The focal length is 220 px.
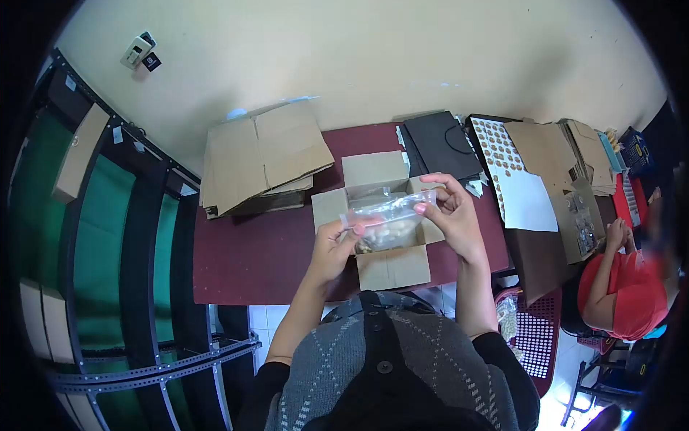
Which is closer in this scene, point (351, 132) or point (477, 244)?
point (477, 244)

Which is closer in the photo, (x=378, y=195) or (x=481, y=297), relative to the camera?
(x=481, y=297)

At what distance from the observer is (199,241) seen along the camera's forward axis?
0.745 meters

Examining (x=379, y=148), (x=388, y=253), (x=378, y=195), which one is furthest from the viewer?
(x=379, y=148)

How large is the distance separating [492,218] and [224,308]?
1.633 meters

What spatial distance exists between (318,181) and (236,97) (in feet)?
2.149

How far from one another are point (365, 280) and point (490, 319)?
33.4 cm

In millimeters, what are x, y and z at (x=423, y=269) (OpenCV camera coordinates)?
(206, 141, 547)

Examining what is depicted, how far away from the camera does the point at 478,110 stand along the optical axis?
2.590 ft

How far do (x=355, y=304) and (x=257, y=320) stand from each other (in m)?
1.216

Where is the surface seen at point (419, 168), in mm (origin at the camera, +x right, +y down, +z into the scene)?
(260, -163, 730)

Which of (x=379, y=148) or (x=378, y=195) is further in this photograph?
(x=379, y=148)

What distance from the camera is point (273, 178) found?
629 mm

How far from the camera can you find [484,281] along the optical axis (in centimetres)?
29.3

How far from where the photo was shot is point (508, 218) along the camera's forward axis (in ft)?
2.027

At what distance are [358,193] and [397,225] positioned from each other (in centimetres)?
34.2

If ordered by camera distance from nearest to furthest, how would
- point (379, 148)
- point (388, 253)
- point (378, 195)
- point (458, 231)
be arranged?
1. point (458, 231)
2. point (388, 253)
3. point (378, 195)
4. point (379, 148)

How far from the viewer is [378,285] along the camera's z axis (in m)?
0.558

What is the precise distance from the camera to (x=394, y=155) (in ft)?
2.215

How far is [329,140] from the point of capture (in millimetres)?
826

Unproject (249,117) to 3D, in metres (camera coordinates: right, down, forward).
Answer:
(-0.348, -0.357, 0.701)

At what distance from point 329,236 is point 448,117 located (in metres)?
0.755

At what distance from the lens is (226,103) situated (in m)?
0.938
